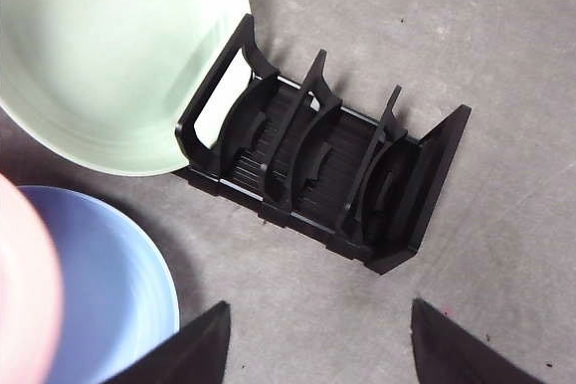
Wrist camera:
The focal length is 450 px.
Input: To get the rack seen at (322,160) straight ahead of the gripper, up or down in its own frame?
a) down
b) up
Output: a
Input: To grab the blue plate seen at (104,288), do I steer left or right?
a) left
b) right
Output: a
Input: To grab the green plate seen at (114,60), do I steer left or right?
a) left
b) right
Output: a
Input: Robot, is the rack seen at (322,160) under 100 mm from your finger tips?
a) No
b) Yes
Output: a
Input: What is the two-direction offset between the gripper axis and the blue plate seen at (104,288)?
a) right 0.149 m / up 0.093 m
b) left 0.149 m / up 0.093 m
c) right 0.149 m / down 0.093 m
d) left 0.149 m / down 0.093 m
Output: d
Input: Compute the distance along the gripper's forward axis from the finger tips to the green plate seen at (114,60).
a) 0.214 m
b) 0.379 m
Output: a
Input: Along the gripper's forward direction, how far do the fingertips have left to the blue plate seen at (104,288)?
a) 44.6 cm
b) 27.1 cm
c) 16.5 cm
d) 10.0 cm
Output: c
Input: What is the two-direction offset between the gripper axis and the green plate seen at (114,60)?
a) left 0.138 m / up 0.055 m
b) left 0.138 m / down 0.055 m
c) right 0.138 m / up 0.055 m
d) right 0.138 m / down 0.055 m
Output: a
